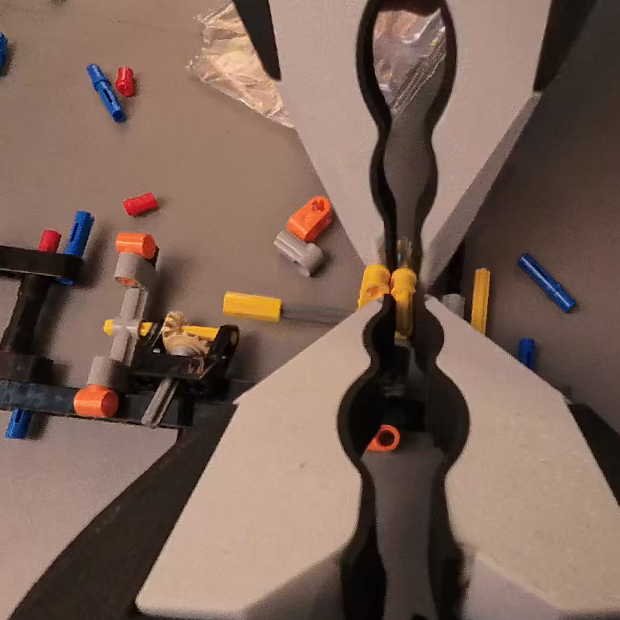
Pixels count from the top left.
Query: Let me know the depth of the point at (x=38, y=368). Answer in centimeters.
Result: 17.2 centimetres
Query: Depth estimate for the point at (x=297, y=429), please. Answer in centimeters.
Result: 9.0 centimetres
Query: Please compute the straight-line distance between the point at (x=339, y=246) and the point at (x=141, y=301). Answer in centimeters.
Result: 6.4 centimetres
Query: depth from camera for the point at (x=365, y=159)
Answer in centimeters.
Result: 13.7 centimetres
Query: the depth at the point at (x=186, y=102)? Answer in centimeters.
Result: 21.7 centimetres
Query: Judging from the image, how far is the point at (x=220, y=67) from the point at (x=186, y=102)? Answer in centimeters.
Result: 1.9 centimetres
